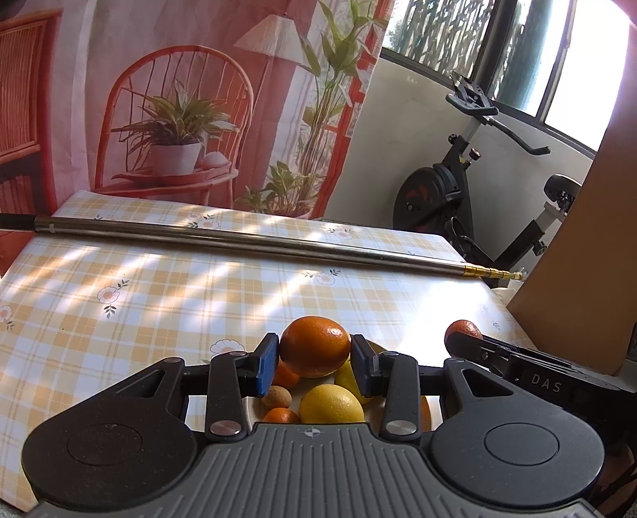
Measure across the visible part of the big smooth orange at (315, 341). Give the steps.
Actual size: about 3.0 cm
Edge pixels: (315, 316), (315, 377)
Size in pixels = 377 - 316 = 61 px
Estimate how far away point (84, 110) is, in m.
0.408
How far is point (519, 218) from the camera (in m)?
1.109
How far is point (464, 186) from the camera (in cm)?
113.0
